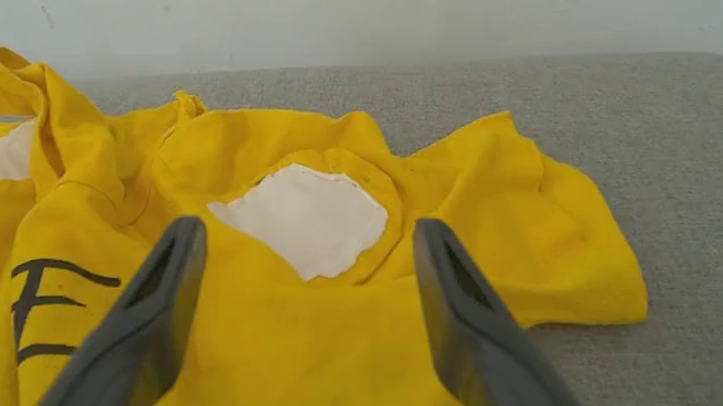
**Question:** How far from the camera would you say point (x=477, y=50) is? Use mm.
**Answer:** Its depth is about 456 mm.

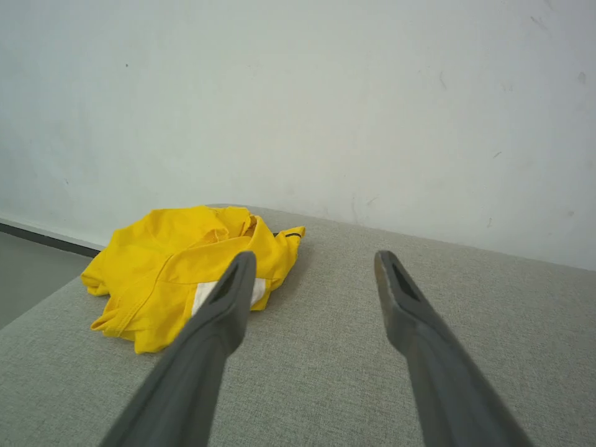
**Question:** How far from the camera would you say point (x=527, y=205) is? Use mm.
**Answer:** Its depth is about 502 mm.

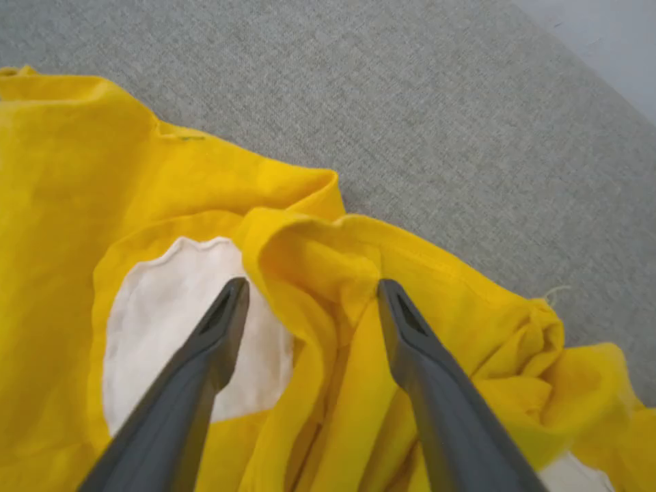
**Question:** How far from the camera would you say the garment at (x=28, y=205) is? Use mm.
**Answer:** Its depth is about 96 mm.

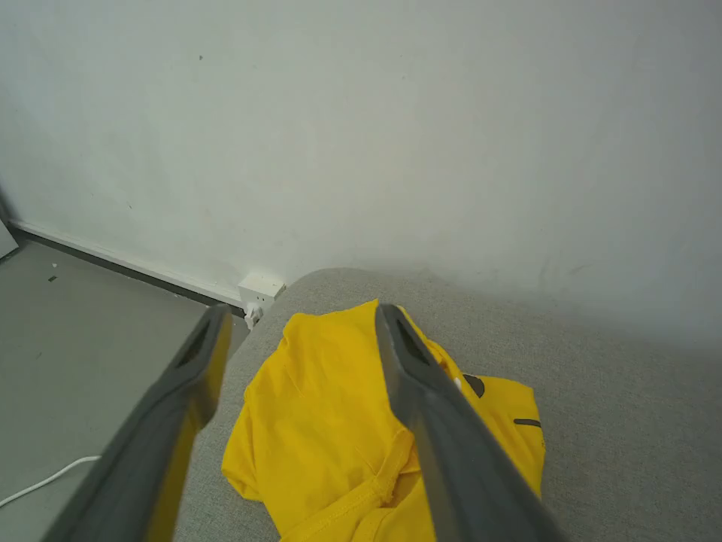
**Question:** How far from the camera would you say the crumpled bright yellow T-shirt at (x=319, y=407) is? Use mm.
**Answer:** Its depth is about 308 mm.

